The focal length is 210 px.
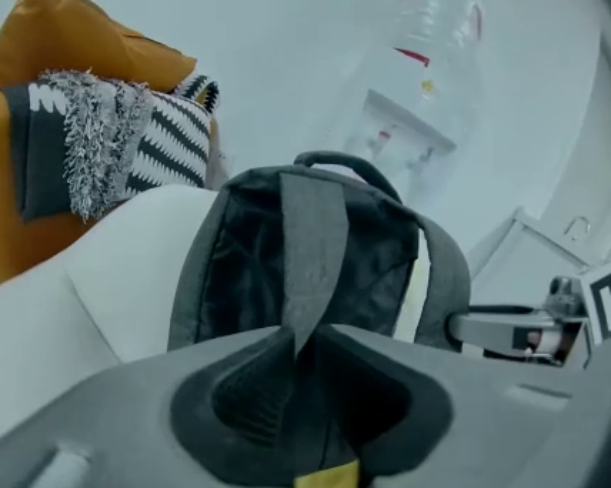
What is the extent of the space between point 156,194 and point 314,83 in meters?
0.632

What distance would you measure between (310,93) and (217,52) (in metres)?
0.361

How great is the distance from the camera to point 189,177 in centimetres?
50.9

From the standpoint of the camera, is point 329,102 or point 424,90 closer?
point 424,90

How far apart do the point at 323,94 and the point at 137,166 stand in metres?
0.599

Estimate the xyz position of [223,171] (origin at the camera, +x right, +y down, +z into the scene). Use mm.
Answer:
(-308, -266, 747)

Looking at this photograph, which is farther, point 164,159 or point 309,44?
point 309,44

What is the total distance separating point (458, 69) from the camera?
0.548m

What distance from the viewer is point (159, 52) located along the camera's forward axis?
309mm

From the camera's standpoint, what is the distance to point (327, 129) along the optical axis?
0.676m

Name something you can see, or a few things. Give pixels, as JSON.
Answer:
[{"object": "grey shoulder strap", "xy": [310, 248]}]

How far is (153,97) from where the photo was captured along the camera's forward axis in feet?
1.009

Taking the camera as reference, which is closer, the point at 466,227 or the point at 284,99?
the point at 284,99

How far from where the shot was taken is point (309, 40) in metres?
0.533

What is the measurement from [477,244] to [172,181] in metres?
1.259

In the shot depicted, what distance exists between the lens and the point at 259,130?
0.680 m

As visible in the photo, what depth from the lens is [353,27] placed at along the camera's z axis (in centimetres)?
50.6

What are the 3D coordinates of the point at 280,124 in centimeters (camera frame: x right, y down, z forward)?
(-8.7, -40.8, 67.1)
